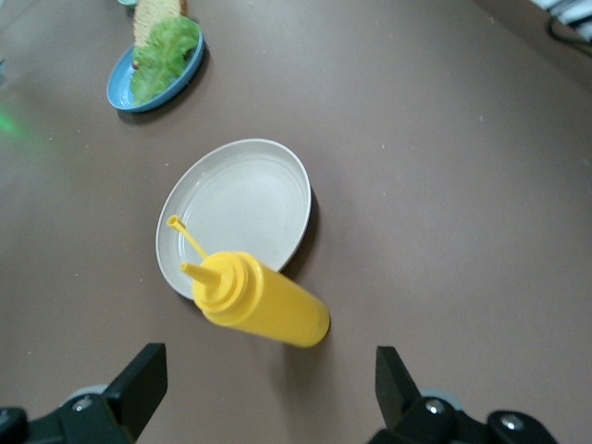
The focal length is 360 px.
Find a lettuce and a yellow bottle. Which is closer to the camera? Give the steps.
Lettuce: at (173, 36), depth ≈ 57.3 cm
Yellow bottle: at (241, 295), depth ≈ 20.7 cm
Compare the depths: 20.7 < 57.3
Answer: yellow bottle
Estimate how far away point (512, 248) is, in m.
0.296
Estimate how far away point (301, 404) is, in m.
0.307
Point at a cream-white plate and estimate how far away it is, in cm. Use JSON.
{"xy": [243, 199], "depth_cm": 42.3}
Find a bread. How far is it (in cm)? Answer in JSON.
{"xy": [144, 16], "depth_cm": 62.7}
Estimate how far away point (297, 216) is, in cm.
37.7
